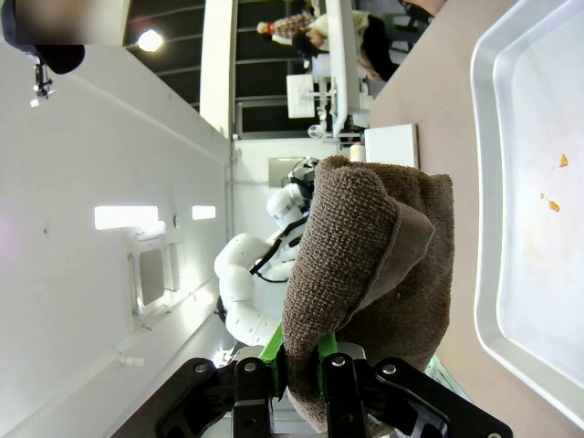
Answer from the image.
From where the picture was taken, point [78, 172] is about 2.07m away.
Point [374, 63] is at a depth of 2.24m.
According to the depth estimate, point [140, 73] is 2.88m from the camera.
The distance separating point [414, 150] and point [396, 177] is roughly 0.52m.
